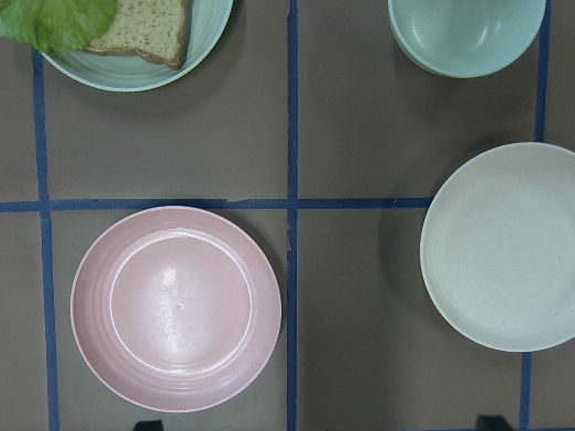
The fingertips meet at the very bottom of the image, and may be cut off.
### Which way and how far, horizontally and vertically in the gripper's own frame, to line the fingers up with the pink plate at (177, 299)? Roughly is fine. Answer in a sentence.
It's 11 centimetres left and 3 centimetres down.

